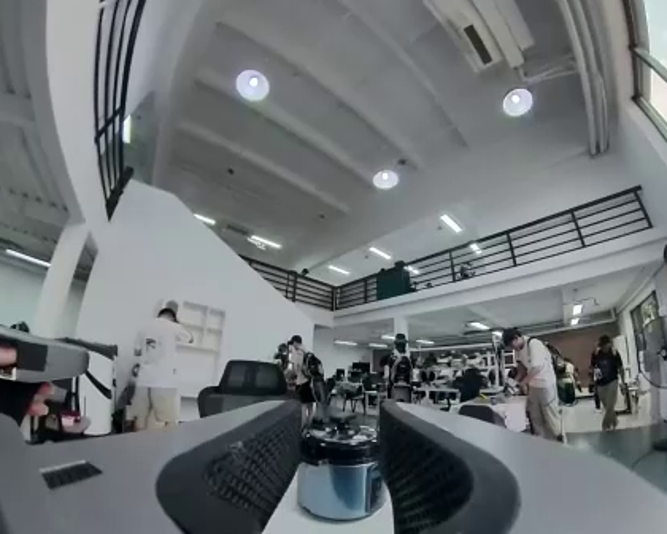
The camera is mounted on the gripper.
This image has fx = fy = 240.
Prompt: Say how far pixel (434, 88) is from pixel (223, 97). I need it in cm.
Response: About 467.1 cm

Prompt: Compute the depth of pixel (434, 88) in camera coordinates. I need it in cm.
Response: About 420.6 cm

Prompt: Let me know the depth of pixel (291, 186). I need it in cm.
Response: About 696.8 cm

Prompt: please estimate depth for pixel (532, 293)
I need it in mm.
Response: About 3913 mm

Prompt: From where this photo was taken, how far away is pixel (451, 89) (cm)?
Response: About 416.2 cm

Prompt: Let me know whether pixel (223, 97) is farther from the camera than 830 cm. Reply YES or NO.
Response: NO

